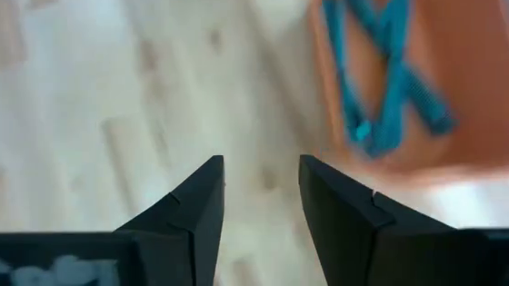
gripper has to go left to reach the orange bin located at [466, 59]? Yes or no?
no
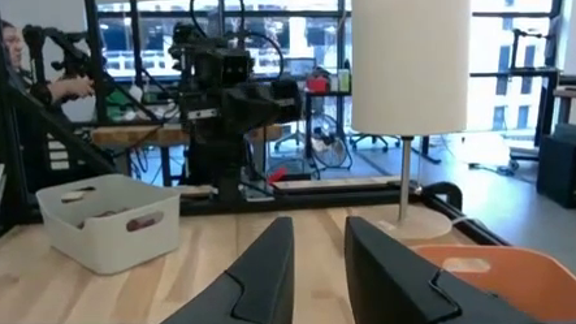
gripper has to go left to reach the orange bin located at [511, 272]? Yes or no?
no
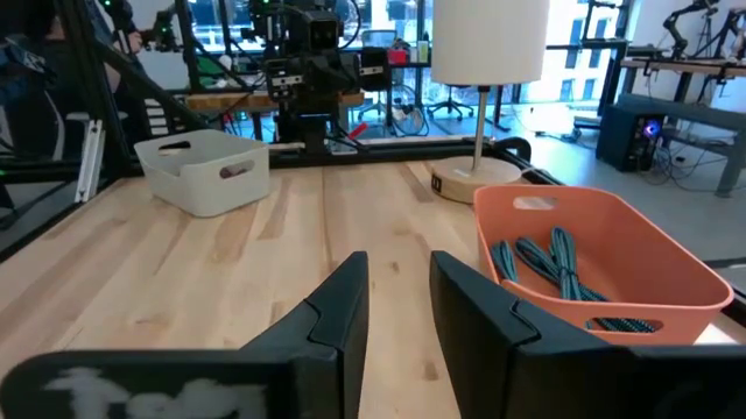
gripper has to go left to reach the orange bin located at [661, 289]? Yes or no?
no
